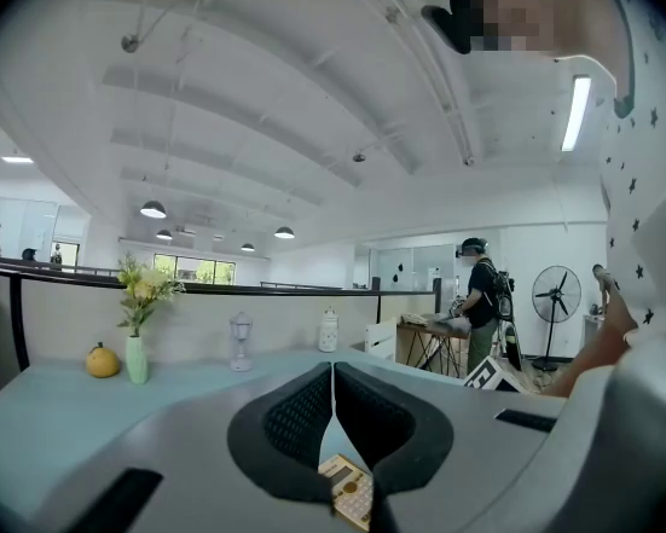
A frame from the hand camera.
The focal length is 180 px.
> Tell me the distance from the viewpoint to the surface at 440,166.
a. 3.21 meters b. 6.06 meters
a. 3.21 meters
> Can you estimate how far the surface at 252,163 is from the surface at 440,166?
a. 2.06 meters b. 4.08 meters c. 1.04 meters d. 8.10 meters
b. 4.08 meters
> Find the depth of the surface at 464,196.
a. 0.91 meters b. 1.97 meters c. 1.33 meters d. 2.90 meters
d. 2.90 meters
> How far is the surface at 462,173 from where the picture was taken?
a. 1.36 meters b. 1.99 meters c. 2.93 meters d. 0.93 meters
c. 2.93 meters
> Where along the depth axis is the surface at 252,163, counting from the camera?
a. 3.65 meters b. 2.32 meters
a. 3.65 meters
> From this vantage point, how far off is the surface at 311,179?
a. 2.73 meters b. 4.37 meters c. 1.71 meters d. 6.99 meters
b. 4.37 meters
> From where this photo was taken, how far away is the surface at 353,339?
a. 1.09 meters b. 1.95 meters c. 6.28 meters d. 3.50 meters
a. 1.09 meters
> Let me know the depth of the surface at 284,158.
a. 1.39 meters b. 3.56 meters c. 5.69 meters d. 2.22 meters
b. 3.56 meters
